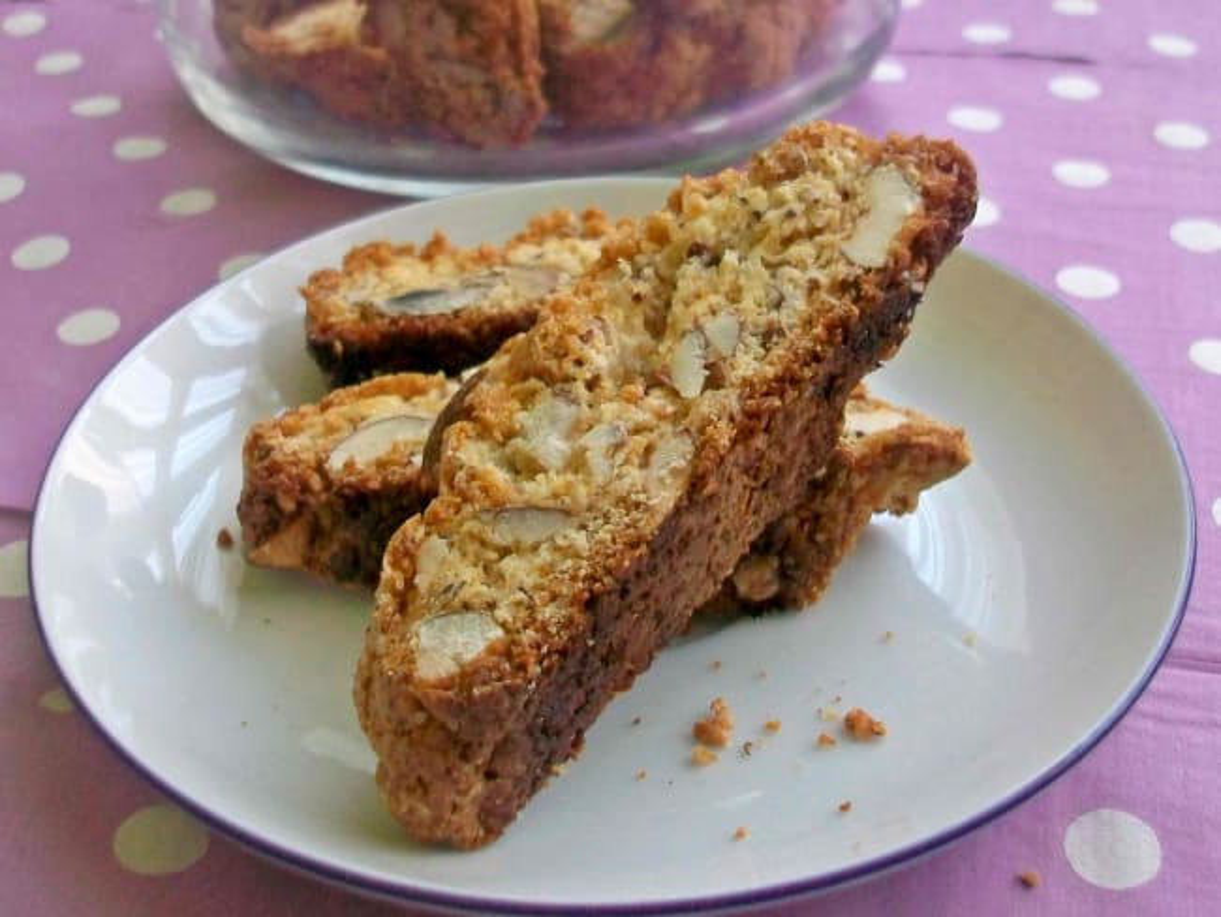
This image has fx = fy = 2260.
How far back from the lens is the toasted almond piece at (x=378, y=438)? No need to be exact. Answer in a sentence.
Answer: The picture puts the toasted almond piece at (x=378, y=438) at a depth of 36cm.
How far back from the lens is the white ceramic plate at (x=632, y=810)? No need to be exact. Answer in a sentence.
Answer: The picture puts the white ceramic plate at (x=632, y=810) at a depth of 32cm.
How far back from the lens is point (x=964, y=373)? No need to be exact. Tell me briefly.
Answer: The picture puts point (x=964, y=373) at a depth of 40cm.
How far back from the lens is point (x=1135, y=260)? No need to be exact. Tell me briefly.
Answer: The picture puts point (x=1135, y=260) at a depth of 45cm.
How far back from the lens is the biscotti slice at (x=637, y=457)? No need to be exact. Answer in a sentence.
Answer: The picture puts the biscotti slice at (x=637, y=457) at a depth of 32cm.
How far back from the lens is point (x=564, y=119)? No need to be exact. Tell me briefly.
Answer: The picture puts point (x=564, y=119) at a depth of 46cm.
